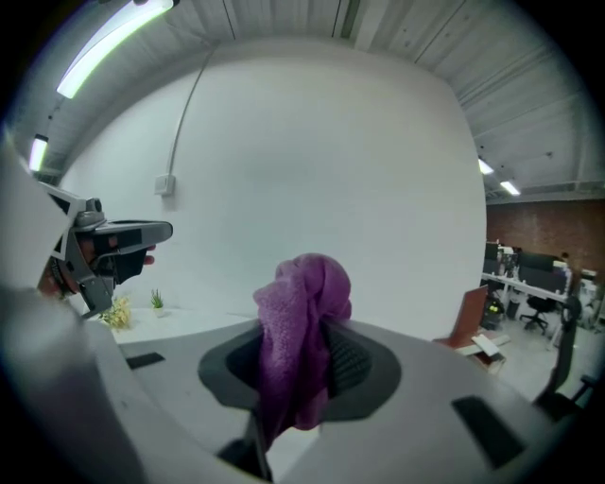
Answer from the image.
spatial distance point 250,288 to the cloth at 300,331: 53 cm.
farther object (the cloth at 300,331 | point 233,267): Point 233,267.
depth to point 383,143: 52 cm.
